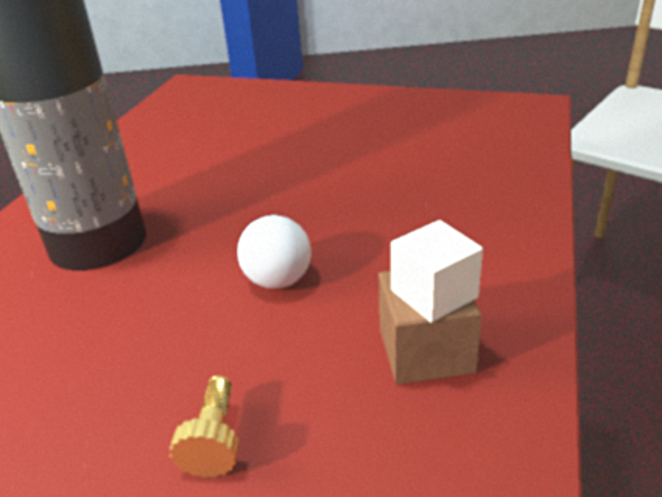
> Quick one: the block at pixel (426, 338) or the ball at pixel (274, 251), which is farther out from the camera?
The ball.
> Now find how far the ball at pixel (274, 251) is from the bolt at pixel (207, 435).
Approx. 16.3cm.
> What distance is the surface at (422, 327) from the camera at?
Approx. 40.7cm.
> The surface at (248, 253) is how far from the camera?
Approx. 49.6cm.
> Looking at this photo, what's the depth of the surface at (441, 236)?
Approx. 40.8cm.
